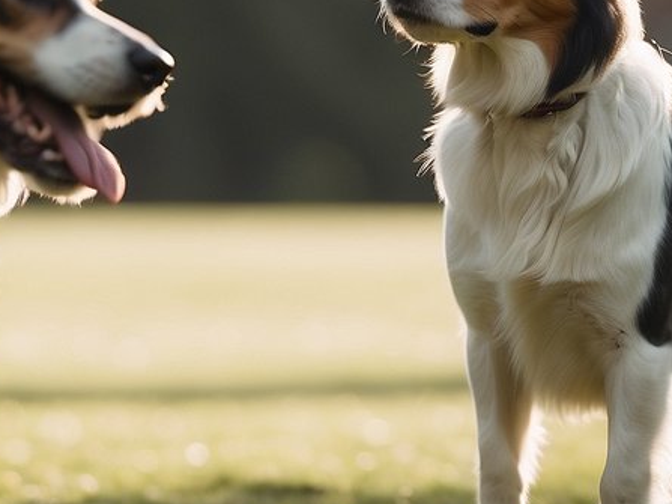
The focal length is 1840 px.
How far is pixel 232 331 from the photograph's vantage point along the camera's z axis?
16.6 m

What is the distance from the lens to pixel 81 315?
57.0 ft

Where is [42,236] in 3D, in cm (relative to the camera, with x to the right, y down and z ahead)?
(-428, -22, 2673)

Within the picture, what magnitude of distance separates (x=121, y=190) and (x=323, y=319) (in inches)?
509

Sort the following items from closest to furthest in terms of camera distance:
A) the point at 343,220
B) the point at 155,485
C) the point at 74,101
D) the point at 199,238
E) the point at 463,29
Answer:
the point at 74,101 < the point at 463,29 < the point at 155,485 < the point at 199,238 < the point at 343,220

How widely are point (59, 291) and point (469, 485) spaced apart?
11144 mm

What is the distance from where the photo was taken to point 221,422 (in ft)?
35.4

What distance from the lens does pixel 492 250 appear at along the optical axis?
6.02 metres

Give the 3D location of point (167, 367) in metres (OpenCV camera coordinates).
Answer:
(-1.30, 0.89, 14.20)

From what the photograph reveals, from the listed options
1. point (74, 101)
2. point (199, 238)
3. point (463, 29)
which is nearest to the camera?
point (74, 101)

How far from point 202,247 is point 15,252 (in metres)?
2.43

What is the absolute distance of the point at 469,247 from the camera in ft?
20.0

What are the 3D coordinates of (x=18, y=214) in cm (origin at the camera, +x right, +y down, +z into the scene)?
(-541, -64, 3127)

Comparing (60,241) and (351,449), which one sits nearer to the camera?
(351,449)

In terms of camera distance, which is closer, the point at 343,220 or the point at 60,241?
the point at 60,241

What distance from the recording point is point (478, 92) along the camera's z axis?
6.05 m

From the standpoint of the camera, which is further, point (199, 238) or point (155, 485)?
point (199, 238)

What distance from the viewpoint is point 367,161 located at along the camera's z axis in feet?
133

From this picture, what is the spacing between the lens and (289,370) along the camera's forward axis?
563 inches

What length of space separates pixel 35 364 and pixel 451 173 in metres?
8.34

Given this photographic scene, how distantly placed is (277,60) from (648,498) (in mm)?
33810

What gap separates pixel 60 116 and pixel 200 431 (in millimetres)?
5798

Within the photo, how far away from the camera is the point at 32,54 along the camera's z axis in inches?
180
